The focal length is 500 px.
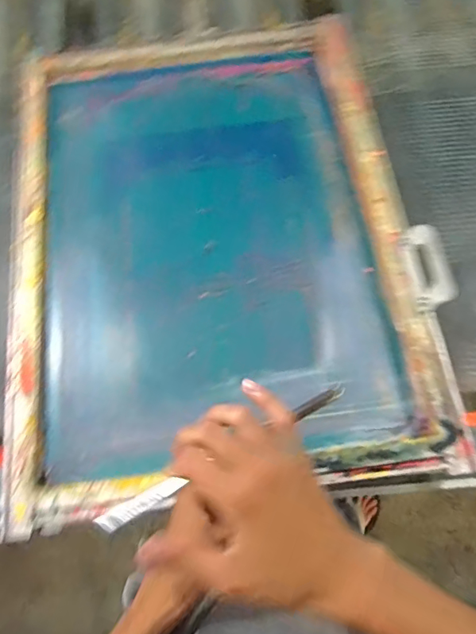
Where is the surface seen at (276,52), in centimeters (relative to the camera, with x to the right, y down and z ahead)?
(7.1, -49.1, 90.4)

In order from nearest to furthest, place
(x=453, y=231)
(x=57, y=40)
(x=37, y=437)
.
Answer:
1. (x=37, y=437)
2. (x=453, y=231)
3. (x=57, y=40)

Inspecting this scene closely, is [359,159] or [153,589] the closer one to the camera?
[153,589]

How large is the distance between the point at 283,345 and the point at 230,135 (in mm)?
395

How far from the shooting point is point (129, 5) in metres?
0.976

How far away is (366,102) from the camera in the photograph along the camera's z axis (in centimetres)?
82.3

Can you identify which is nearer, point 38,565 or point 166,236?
point 166,236

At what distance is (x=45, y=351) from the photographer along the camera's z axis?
69.2 centimetres

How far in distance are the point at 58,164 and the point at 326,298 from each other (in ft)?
1.606

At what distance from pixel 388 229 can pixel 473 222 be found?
0.175 m

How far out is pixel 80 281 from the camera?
727 mm

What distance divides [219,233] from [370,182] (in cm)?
25.1

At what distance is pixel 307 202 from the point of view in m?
0.797

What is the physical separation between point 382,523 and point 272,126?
1133mm

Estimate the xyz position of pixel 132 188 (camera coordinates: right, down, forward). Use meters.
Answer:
(-0.174, -0.212, 0.805)

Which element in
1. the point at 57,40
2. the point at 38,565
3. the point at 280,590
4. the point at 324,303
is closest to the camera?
the point at 280,590

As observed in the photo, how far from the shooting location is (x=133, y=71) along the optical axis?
907 mm

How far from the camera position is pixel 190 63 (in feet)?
3.016

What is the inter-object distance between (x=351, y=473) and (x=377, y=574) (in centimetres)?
30.2

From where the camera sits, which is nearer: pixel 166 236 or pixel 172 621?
pixel 172 621

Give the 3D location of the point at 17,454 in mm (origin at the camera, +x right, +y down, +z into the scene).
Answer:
(-285, 177, 639)

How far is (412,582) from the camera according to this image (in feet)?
1.120

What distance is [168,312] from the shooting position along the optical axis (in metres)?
0.742
